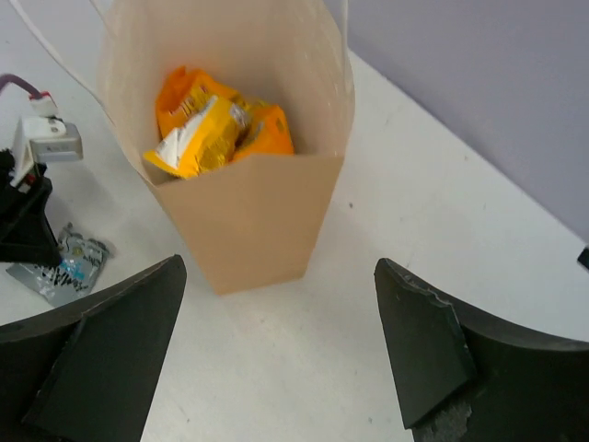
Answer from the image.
Input: If I'm looking through this camera, how far away is the spot at pixel (474, 258)?
Output: 490 mm from the camera.
Input: How far back from the lens is the spot at pixel (294, 66)?
Output: Its depth is about 321 mm.
Input: Depth of the spot at pixel (10, 304) from the viewer?
Output: Around 416 mm.
Input: distance from camera to the spot at pixel (349, 204)?
Output: It's about 506 mm away.
Input: Is the distance from the camera to the spot at pixel (499, 145) smaller than the distance from the camera to the spot at pixel (238, 228)? Reply YES or NO.
Output: NO
Input: Between the spot at pixel (499, 145) and the spot at pixel (238, 228), what's the distance?
Output: About 449 mm.
Input: Can you tell how far the spot at pixel (266, 288) is from the camera?
Output: Close to 450 mm.
Input: What is the direct line distance between the spot at pixel (294, 66) and the spot at pixel (266, 288)?
Output: Straight line: 257 mm.
